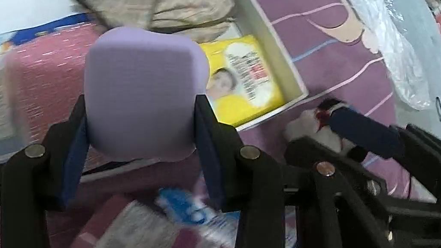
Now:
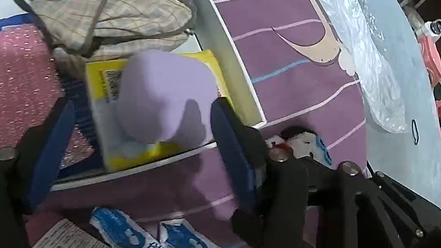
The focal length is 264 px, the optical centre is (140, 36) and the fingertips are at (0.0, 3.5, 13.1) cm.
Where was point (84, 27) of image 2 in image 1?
[144, 19]
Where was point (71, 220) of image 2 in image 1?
[141, 201]
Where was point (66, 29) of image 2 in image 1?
[128, 22]
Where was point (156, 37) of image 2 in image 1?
[204, 26]
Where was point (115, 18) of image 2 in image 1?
[169, 10]
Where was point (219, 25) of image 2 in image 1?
[256, 12]
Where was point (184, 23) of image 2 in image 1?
[227, 12]
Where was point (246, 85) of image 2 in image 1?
[286, 64]
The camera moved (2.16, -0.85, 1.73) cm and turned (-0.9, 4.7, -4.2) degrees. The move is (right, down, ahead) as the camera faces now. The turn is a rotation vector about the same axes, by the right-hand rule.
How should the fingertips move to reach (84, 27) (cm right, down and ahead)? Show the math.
Same point in image 1: (144, 19)
Lens distortion: small
Without the rotation = (144, 19) rotated by (0.9, -4.7, 4.2) degrees = (124, 14)
Parallax in x = 124 − 84 = 40 px
Pixels from centre = 124 − 140 = -16 px
Depth = (focal length × move right − pixels from centre × move ahead) ÷ parallax = (264 × 2.16 − (-16) × 1.73) ÷ 40 = (570.24 − (-27.68)) ÷ 40 = 597.92 ÷ 40 = 14.9 cm
Right of the camera = (x − centre x) × depth ÷ focal length = (84 − 140) × 14.9 ÷ 264 = -3.2 cm
Down from the camera = (y − centre y) × depth ÷ focal length = (27 − 36) × 14.9 ÷ 264 = -0.5 cm
Offset = (right, down, depth) − fingertips = (-3.2, -0.5, 14.9) − (0.0, 3.5, 13.1) = (-3.2, -4.0, 1.8) cm
Between the fingers? no
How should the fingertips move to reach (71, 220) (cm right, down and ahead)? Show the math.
Same point in image 1: (141, 201)
Lens distortion: too large to triangulate
Depth ≈ 12.8 cm
Right of the camera ≈ -4.1 cm
Down from the camera ≈ 11.2 cm
Offset = (right, down, depth) − fingertips = (-4.1, 11.2, 12.8) − (0.0, 3.5, 13.1) = (-4.1, 7.7, -0.3) cm
Between the fingers? no
